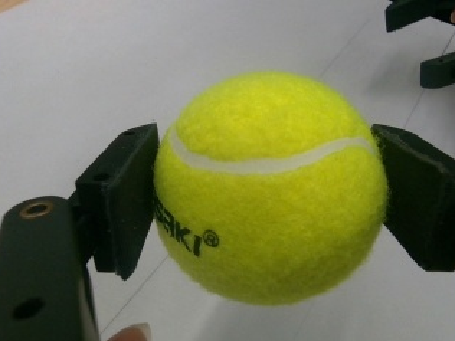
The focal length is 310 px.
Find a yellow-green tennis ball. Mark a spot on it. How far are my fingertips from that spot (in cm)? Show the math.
Where the fingertips would meet: pixel (257, 159), depth ≈ 10.8 cm
Yellow-green tennis ball: pixel (271, 184), depth ≈ 7.7 cm
Ahead = object depth - fingertip depth = 7.7 - 10.8 = -3.1 cm
Right of the fingertips ≈ 0.2 cm
Down from the fingertips ≈ 0.8 cm
Distance = sqrt(ahead^2 + right^2 + down^2) = sqrt((-3.1)^2 + 0.2^2 + 0.8^2) = 3.2 cm
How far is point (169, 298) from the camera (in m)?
0.188
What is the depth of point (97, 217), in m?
0.078
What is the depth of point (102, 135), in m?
0.247
